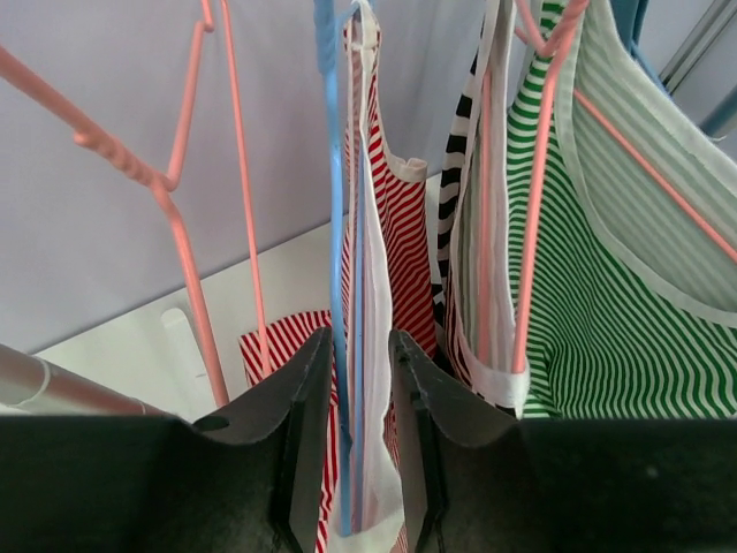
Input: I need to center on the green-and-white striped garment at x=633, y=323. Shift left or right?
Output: Right
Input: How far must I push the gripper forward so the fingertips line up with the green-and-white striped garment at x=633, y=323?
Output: 0.118 m
